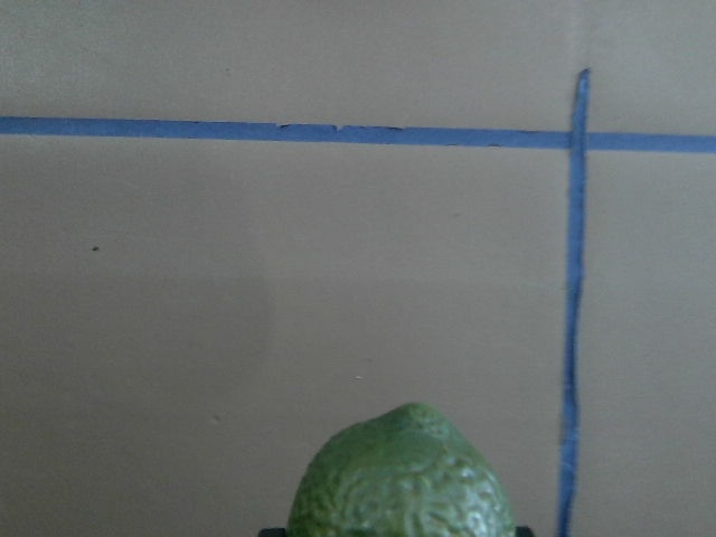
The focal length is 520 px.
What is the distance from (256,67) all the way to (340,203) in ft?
0.300

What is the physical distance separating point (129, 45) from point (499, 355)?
27.6 cm

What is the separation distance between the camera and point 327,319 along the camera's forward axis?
0.296 m

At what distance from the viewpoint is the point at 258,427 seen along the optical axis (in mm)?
294

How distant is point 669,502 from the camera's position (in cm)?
29.7

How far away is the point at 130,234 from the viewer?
0.295 meters

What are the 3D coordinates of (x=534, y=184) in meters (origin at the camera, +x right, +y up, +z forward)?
(0.101, 0.050, 0.299)

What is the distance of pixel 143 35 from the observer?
0.297 meters

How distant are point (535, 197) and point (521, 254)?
0.034 m

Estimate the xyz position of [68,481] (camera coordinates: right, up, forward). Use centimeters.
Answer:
(-16.2, -11.8, 29.0)

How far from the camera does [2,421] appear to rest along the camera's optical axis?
0.291 metres

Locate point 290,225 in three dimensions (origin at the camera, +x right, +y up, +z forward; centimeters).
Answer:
(-3.9, 2.6, 29.7)

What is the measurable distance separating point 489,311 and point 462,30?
0.163 m

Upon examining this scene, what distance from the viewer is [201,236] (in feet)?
0.970

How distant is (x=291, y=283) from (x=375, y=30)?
0.503 ft

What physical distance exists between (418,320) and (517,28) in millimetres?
178

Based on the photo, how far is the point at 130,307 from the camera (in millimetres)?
294

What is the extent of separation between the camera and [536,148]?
29.9 cm
